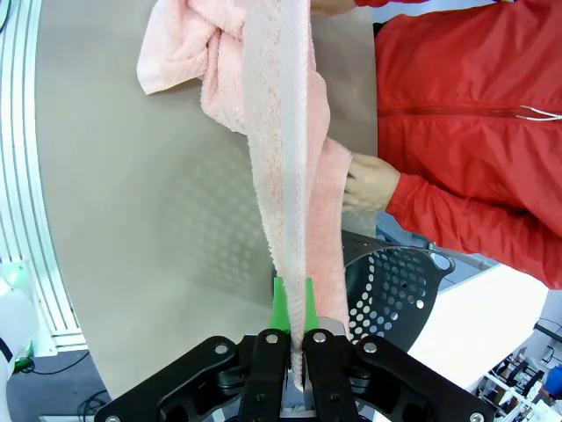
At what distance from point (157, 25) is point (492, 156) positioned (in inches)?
20.47

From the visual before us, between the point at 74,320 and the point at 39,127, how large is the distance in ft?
1.434

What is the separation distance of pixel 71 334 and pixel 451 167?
0.839m

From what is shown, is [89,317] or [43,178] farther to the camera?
[89,317]

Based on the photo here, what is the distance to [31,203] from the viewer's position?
1.645 feet

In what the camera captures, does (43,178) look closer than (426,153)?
Yes

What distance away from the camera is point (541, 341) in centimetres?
352.4

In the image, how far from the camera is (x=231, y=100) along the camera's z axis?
42.2 cm

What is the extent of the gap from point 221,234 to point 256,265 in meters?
0.089

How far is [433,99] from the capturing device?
43.1 cm

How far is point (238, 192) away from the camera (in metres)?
0.513

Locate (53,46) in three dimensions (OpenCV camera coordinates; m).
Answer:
(-0.352, -0.264, 0.344)

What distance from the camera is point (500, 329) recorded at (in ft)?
3.442

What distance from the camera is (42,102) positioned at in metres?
0.362

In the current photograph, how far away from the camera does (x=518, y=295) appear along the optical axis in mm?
1043

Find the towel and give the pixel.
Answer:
(286,158)

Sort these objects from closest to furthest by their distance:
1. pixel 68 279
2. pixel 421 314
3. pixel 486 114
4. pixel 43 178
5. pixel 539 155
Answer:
pixel 539 155
pixel 486 114
pixel 43 178
pixel 68 279
pixel 421 314

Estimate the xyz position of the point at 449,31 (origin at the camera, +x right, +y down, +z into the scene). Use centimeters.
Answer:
(26.8, -29.8, 39.5)
